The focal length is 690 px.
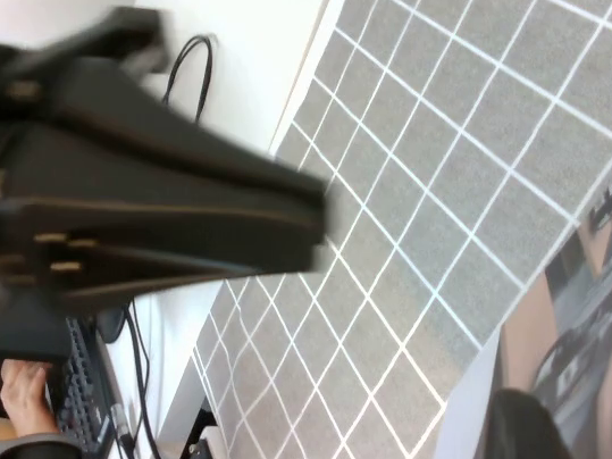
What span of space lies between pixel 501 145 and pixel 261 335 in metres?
0.256

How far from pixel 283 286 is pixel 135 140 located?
357 millimetres

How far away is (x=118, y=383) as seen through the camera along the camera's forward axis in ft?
2.713

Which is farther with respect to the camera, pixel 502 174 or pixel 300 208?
pixel 502 174

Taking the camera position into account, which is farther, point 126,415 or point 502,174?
point 126,415

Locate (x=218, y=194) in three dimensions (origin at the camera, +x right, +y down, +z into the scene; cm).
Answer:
(-2.0, -0.8, 15.9)

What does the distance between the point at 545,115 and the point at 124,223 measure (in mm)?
240

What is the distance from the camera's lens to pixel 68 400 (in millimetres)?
926

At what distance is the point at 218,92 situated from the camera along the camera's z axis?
0.704 meters

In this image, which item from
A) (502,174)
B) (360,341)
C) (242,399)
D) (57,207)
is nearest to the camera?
(57,207)

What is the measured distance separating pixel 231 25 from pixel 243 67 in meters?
0.071

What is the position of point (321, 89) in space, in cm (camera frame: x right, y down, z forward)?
(1.2, -10.5, 52.0)

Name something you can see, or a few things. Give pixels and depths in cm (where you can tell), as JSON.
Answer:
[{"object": "grey tiled cloth", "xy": [432, 184], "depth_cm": 39.1}, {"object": "book", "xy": [602, 309]}]

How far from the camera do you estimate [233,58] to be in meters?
0.684

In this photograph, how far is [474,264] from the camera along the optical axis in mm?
352

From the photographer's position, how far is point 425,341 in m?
0.373

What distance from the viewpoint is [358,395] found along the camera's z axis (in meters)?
0.415

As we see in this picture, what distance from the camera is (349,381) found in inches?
16.73
